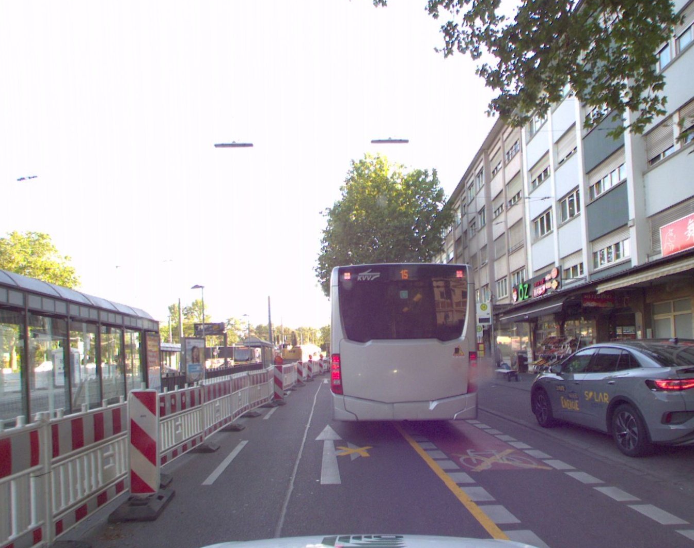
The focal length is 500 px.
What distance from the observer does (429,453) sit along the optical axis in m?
7.17

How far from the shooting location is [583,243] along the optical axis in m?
21.2

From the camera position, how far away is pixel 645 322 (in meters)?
17.0

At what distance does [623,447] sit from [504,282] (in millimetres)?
27857

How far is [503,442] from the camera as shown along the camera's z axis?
786 centimetres

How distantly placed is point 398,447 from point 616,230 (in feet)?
49.8

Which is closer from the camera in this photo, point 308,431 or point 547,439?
point 547,439

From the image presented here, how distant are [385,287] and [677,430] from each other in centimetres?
453

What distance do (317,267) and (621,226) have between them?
87.2ft

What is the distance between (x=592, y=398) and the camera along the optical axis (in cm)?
755

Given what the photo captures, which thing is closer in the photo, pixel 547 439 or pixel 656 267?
pixel 547 439

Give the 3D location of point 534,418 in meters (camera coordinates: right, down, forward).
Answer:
(4.01, 3.06, 10.32)

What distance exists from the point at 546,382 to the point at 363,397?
364 centimetres

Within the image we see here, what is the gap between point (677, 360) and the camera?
6.31 metres

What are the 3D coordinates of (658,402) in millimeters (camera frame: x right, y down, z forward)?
(3952, 1609, 6122)

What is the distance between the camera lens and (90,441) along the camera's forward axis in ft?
15.6

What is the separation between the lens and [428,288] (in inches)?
329

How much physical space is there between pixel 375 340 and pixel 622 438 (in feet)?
12.8

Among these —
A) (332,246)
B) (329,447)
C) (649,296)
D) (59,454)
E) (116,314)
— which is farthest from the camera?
(332,246)

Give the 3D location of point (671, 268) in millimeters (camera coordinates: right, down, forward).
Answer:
(8054, -120, 12406)

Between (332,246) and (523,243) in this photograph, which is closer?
(523,243)

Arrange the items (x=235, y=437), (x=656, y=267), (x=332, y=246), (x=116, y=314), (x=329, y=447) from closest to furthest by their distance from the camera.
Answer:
(x=329, y=447) < (x=235, y=437) < (x=116, y=314) < (x=656, y=267) < (x=332, y=246)

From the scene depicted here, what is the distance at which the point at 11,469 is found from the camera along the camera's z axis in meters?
3.23
